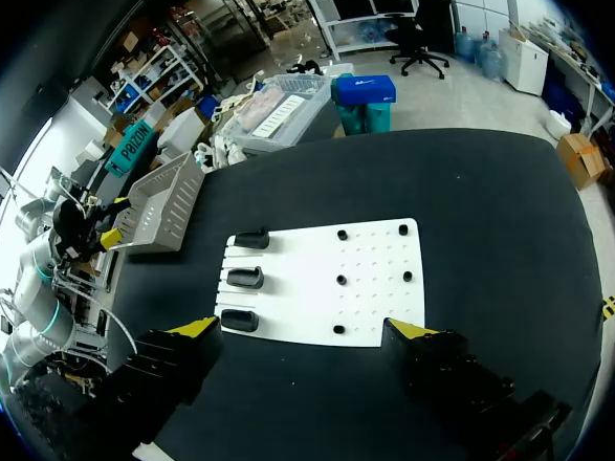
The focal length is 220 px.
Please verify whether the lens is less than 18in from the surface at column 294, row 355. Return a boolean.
true
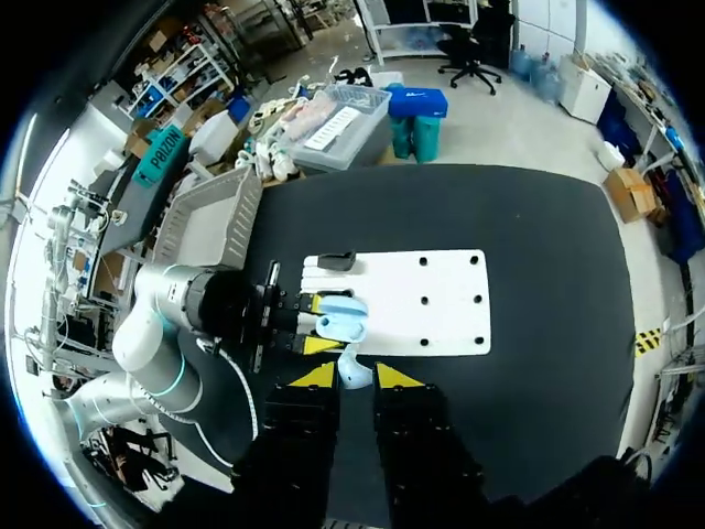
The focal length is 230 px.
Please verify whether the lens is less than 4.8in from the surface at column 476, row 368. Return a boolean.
false
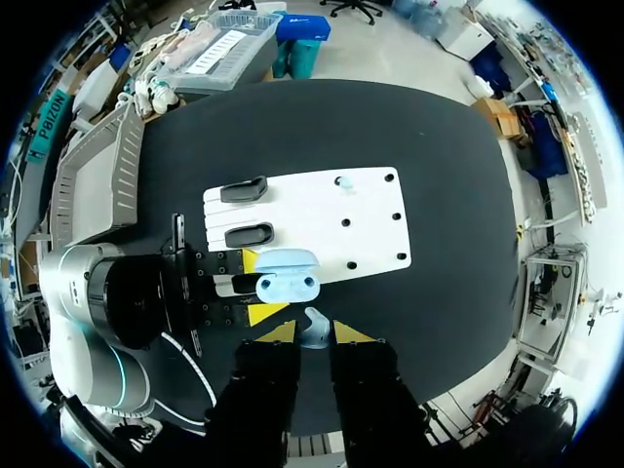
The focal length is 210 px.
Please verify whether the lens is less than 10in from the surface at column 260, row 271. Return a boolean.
true
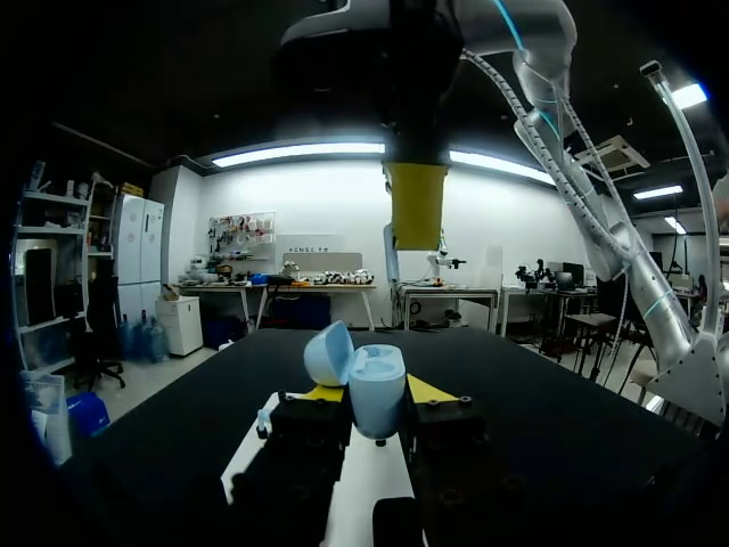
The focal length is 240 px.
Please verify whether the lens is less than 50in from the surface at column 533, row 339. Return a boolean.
false
